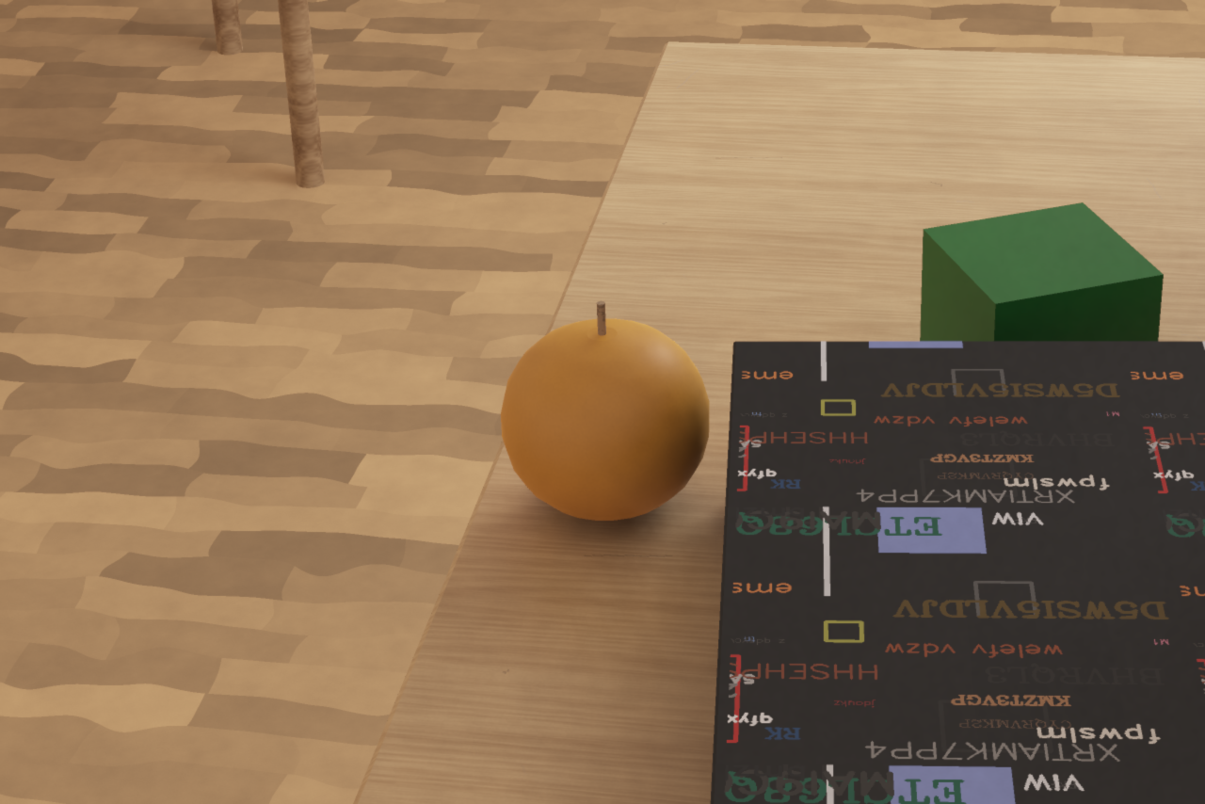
A string stretched from the point at (1147, 36) to the point at (755, 343) would measure 212.0 cm.
The distance separating the point at (913, 425) and the point at (263, 64) is roughly 216.1 cm.
Of the two, the point at (1040, 792) and the point at (874, 351), the farther is the point at (874, 351).
The point at (874, 351) and the point at (840, 326) sit about 13.1 cm from each other.
The distance from the camera to the point at (755, 343) comes out to 75.5 cm.
Measured from the camera, the point at (913, 425) is 71.0 cm away.
The point at (263, 64) has a depth from the camera of 279.0 cm.
The point at (1147, 36) has a depth from the camera of 277.0 cm.
